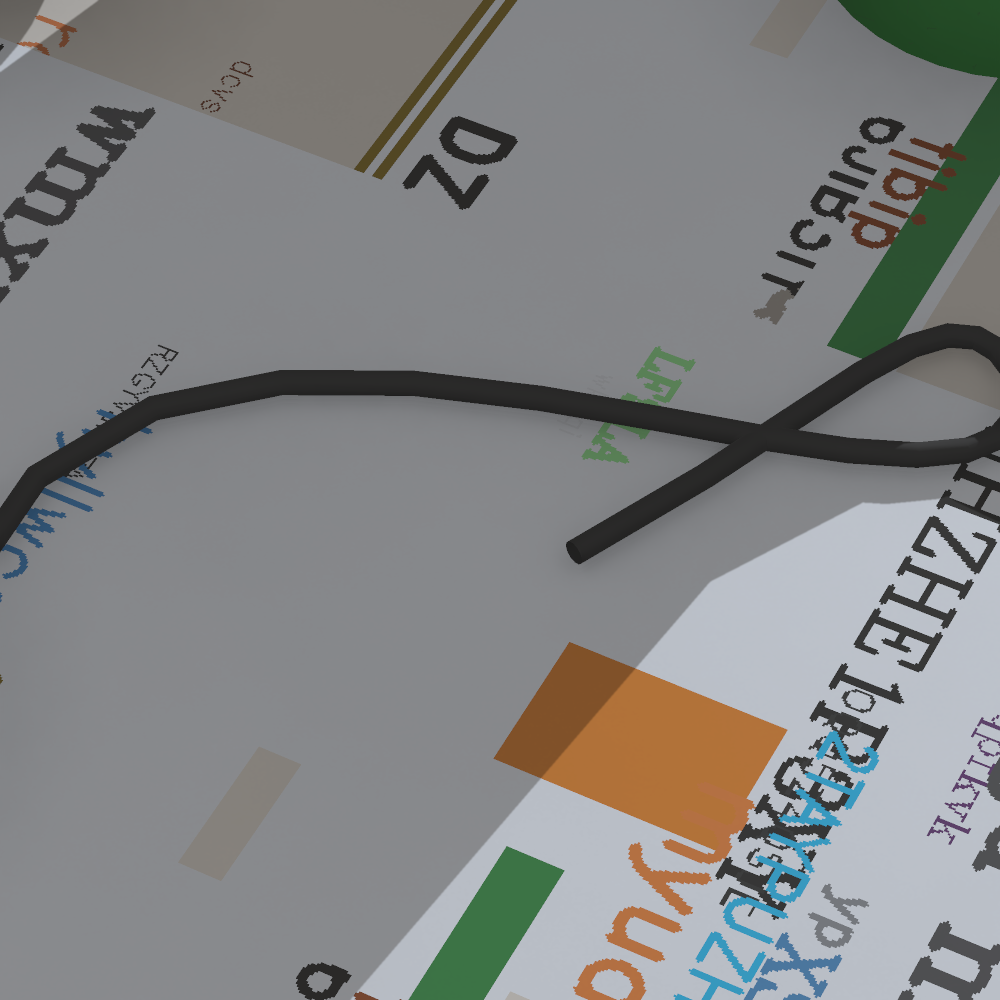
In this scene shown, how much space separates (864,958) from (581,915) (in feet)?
0.17

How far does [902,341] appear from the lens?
857 mm

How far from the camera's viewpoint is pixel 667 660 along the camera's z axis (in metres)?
0.81

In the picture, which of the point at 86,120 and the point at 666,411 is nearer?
the point at 666,411

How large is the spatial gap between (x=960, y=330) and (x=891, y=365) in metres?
0.02

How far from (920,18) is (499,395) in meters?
0.13

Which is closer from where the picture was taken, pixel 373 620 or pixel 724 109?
pixel 373 620

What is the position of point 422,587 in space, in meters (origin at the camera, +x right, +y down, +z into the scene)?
(-0.015, 0.016, 0.822)

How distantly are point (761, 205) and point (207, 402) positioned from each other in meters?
0.12

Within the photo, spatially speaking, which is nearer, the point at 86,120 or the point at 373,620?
the point at 373,620

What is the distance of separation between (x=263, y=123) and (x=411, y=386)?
8.3 centimetres

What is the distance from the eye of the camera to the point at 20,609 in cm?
81.8

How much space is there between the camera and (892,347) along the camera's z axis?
0.86 m

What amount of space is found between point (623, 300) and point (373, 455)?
6.4cm

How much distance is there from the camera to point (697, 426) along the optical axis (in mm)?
843

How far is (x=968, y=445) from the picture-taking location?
839mm

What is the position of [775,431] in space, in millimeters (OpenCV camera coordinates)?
(53, -13, 841)

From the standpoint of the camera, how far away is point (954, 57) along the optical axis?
91.2 cm

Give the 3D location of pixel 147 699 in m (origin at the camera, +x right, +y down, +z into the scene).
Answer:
(-0.065, 0.037, 0.804)

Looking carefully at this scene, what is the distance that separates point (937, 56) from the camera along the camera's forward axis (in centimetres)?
91.3

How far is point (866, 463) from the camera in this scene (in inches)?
33.08
